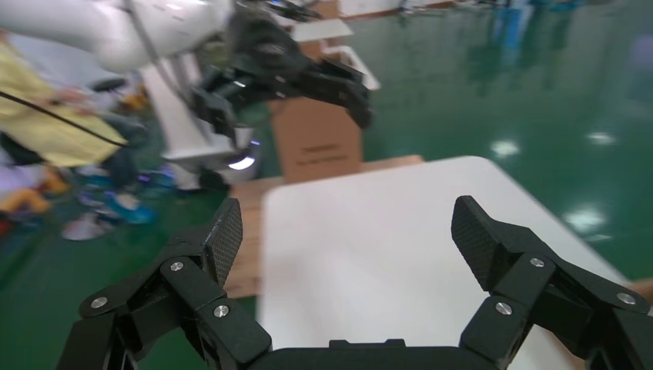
Checking: how far is the spot at (x=627, y=327) from my camera right now? Tell me briefly.
Answer: It's about 3.2 inches away.
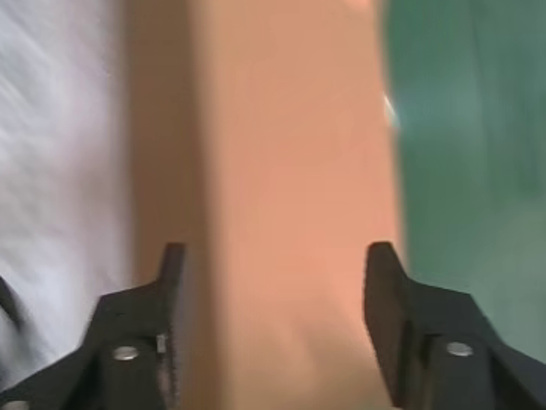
Checking: how far is the spot at (x=448, y=341) from my camera right now? Tell me briefly.
Answer: It's about 4.5 inches away.
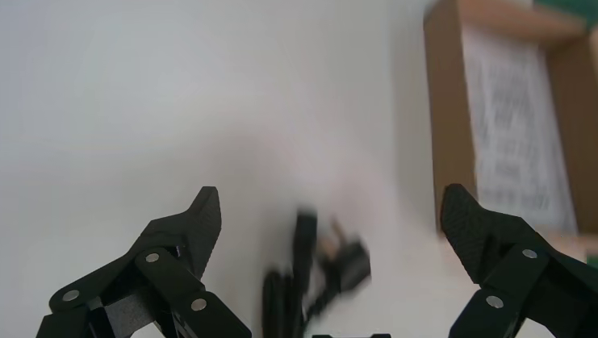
Checking: how far is the spot at (x=332, y=275) from my camera right now? Tell me briefly.
Answer: It's about 9.3 inches away.
